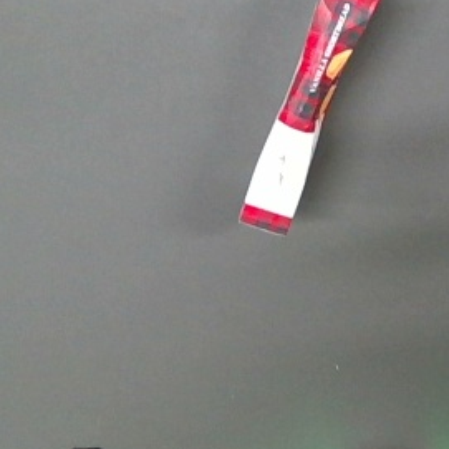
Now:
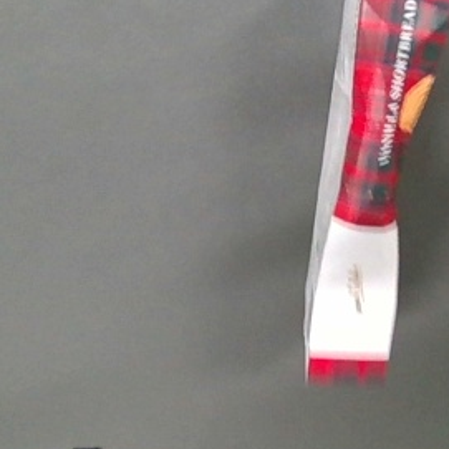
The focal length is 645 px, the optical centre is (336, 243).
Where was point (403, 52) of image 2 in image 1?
[336, 31]
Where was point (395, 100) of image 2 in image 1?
[326, 57]
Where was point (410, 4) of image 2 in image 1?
[346, 6]
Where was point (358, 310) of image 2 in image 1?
[280, 182]
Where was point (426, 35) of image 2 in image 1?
[352, 26]
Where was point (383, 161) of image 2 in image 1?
[312, 90]
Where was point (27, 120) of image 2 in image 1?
[103, 21]
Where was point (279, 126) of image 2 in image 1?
[262, 67]
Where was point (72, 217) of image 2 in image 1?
[114, 92]
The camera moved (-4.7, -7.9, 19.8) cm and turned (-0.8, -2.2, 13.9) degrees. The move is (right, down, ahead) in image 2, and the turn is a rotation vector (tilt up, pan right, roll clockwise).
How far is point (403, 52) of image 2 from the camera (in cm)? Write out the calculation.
In image 1: (336, 31)
Lens distortion: small
Corrected for the turn = (336, 31) rotated by (0.8, 2.2, -13.9) degrees = (308, 24)
Disparity in x = 308 - 403 = -95 px
Pixels from centre = 308 - 336 = -28 px
Depth = (focal length * move right - pixels from centre * move ahead) / disparity = (645 * (-4.7) - (-28) * 19.8) / (-95) = (-3031.5 - (-554.4)) / (-95) = -2477.1 / (-95) = 26.1 cm
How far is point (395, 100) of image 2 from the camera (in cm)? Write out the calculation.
In image 1: (326, 57)
Lens distortion: small
Corrected for the turn = (326, 57) rotated by (0.8, 2.2, -13.9) degrees = (305, 52)
Disparity in x = 305 - 395 = -90 px
Pixels from centre = 305 - 336 = -31 px
Depth = (focal length * move right - pixels from centre * move ahead) / disparity = (645 * (-4.7) - (-31) * 19.8) / (-90) = (-3031.5 - (-613.8)) / (-90) = -2417.7 / (-90) = 26.9 cm
